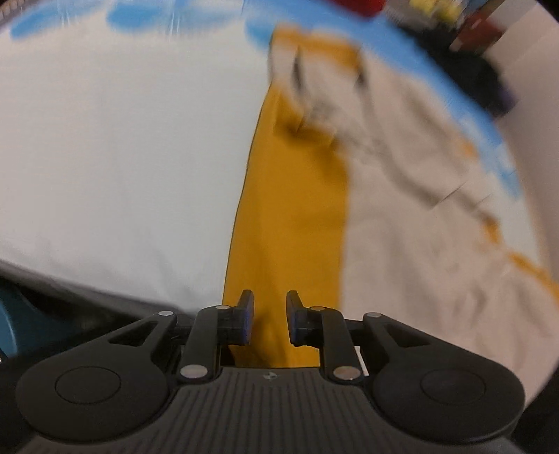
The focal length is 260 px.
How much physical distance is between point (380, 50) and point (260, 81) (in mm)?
446

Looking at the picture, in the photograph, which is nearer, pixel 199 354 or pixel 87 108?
pixel 199 354

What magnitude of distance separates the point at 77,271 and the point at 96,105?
18.1 cm

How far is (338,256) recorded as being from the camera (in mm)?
235

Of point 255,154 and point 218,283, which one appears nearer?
point 218,283

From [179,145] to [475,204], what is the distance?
17.83 inches

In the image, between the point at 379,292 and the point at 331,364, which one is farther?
the point at 379,292

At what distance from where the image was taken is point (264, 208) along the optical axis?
226mm

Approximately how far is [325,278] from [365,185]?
0.373 feet

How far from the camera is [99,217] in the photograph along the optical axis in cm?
18.1

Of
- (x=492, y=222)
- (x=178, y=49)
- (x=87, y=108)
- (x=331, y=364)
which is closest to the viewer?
(x=331, y=364)

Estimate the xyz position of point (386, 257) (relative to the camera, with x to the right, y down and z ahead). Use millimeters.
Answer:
(115, 25, 243)

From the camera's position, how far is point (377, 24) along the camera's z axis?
0.58m

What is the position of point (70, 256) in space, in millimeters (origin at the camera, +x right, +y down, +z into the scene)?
(-170, 20, 165)

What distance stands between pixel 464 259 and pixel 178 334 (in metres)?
0.36

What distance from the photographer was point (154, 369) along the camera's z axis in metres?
0.06

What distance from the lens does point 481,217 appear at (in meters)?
0.34

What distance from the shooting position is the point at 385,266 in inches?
9.45

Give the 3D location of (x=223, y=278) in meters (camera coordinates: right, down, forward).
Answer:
(-0.041, 0.037, 0.202)

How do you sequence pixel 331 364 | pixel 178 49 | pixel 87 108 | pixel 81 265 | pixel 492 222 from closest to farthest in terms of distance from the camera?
pixel 331 364
pixel 81 265
pixel 87 108
pixel 178 49
pixel 492 222

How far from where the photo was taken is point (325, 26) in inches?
17.40

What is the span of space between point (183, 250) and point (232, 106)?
0.17 metres

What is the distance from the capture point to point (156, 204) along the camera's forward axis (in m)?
0.20
